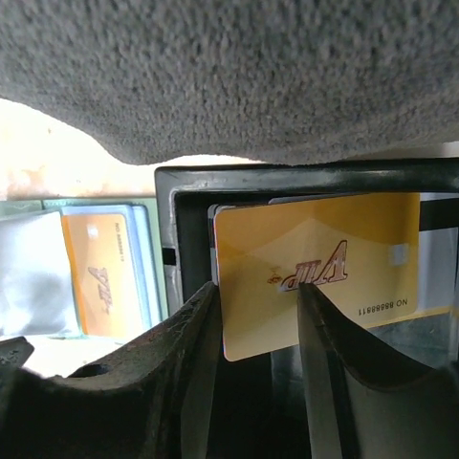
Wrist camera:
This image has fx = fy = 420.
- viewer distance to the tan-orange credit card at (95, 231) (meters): 0.266
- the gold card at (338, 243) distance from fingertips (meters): 0.032
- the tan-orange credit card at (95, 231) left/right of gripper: left
